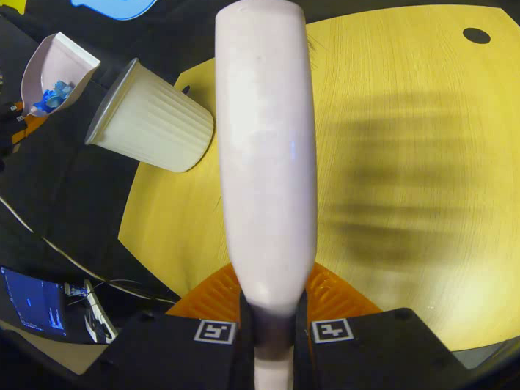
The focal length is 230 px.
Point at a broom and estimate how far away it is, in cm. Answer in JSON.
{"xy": [265, 152], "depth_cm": 8.9}
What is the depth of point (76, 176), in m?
0.737
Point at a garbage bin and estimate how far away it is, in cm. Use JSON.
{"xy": [152, 119], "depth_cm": 41.0}
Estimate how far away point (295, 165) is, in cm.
9.2
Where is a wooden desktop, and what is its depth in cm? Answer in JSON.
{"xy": [456, 188], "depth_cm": 20.9}
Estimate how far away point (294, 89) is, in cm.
9.0
